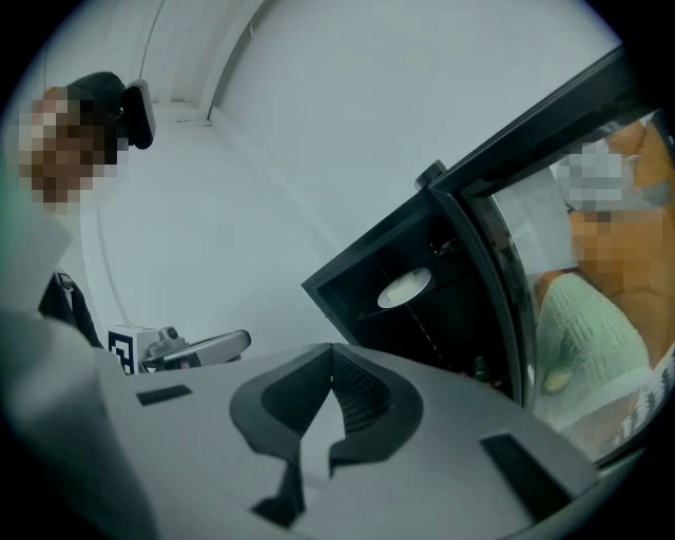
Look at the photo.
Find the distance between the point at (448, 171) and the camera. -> 4.8 in
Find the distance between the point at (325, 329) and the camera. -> 31.4 in
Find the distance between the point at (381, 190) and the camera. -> 25.7 in
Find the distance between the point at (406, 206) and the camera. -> 8.3 in
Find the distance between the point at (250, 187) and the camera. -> 35.5 in
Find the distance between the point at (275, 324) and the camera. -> 25.9 in
